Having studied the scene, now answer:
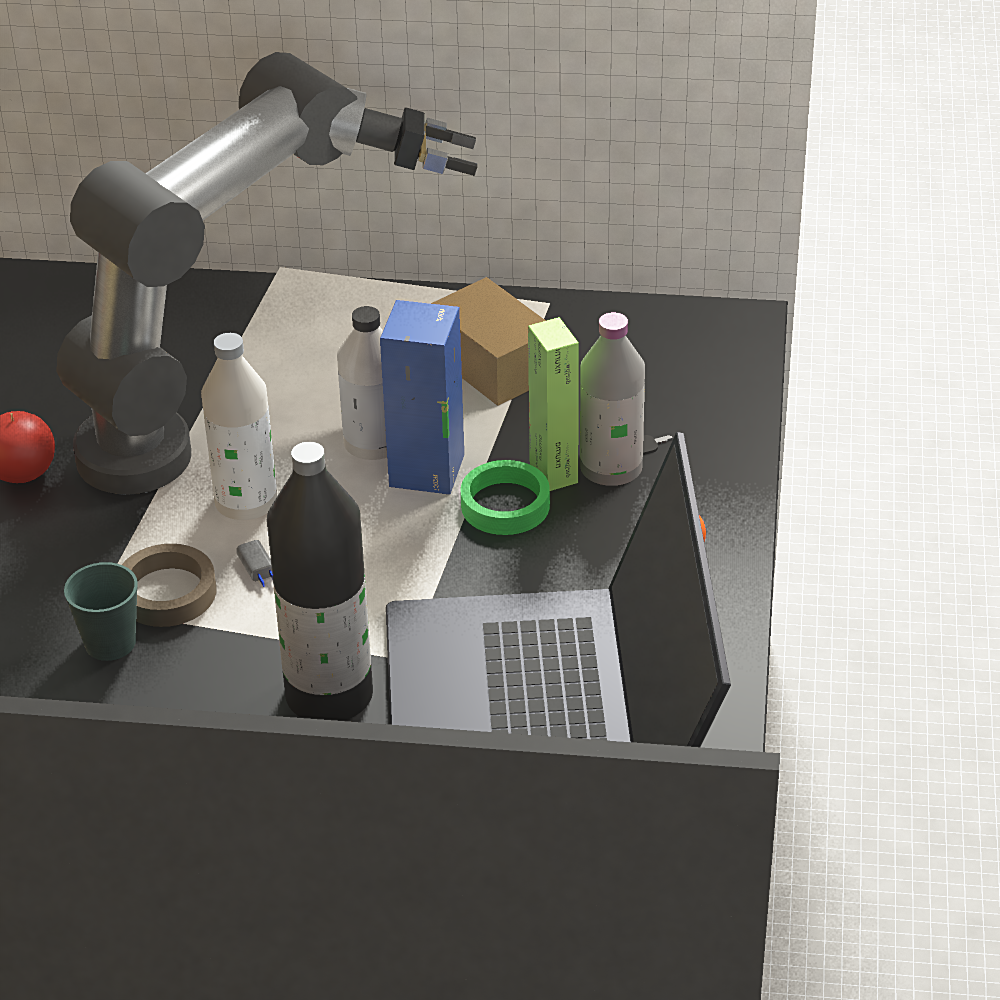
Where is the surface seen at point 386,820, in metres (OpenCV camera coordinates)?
(-0.102, 0.287, 2.210)

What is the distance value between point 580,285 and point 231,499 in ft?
2.180

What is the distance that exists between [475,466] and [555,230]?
45.9 centimetres

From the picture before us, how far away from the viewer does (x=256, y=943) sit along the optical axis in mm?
2348

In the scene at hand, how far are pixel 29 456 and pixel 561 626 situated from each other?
2.039 ft

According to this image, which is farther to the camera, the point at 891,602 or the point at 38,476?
the point at 891,602

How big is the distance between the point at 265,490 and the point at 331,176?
55.9 centimetres

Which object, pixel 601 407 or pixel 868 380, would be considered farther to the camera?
pixel 868 380

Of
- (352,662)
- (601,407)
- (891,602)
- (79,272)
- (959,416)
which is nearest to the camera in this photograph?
(352,662)

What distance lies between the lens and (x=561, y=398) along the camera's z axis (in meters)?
2.614

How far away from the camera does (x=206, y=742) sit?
2.171 meters

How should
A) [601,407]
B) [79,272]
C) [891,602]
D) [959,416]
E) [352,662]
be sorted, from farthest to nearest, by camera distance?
[959,416]
[891,602]
[79,272]
[601,407]
[352,662]

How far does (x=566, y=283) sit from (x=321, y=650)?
2.932ft

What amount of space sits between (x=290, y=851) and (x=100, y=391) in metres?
0.613

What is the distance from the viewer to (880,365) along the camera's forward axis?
13.034 feet

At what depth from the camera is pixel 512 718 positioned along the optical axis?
2.413 metres

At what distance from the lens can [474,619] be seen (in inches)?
99.30

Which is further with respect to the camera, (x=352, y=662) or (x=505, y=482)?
(x=505, y=482)

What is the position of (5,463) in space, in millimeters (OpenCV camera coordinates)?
(-536, -40, 2673)

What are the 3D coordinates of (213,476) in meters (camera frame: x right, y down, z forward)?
(-0.308, -0.025, 2.646)

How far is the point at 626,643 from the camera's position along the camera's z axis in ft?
8.060

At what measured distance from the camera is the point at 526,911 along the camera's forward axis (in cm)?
227.0

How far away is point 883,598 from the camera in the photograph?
3557 millimetres
